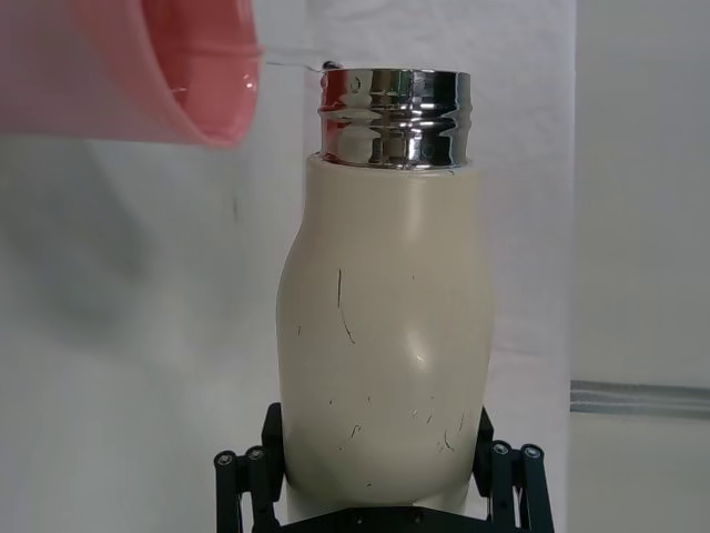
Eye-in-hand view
[request] Compute the depth of the spot at (574,425) in camera coordinates. [inches]
[reply] 28.3 in
[request] Can you tell how far the thermos at (383,333) is from the camera? [inches]
[reply] 4.4 in
[request] Is the cup lid at (133,67) farther from the camera than the spot at (308,18), or is it the other way around?
[reply] The spot at (308,18)
[request] How do the spot at (590,281) and the spot at (109,182) compare, which is closer to the camera?
[reply] The spot at (109,182)
